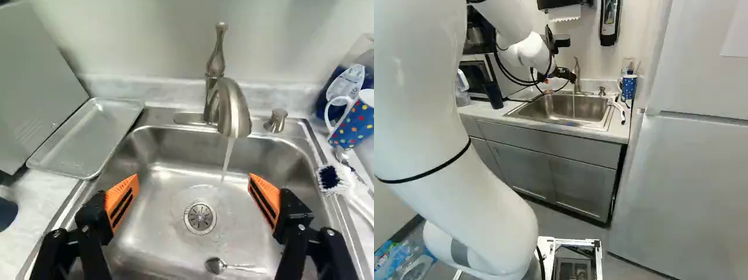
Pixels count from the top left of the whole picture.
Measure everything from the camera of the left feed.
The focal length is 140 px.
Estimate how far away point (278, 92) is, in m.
0.433
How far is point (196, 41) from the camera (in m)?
0.390
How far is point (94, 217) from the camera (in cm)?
10.7
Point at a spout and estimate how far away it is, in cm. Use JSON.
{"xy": [234, 113], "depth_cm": 20.6}
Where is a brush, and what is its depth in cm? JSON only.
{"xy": [336, 178], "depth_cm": 28.6}
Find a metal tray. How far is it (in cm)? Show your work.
Position in the image: (88, 140)
Endpoints: (56, 173), (129, 100)
Size in the image = sqrt((129 - 56)**2 + (173 - 100)**2) = 103 px
Physical size ~ 32.0 cm
Distance = focal length * physical size / size in the image = 140 * 32.0 / 103 = 43.5 cm
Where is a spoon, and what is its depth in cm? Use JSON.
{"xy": [217, 266], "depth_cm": 40.3}
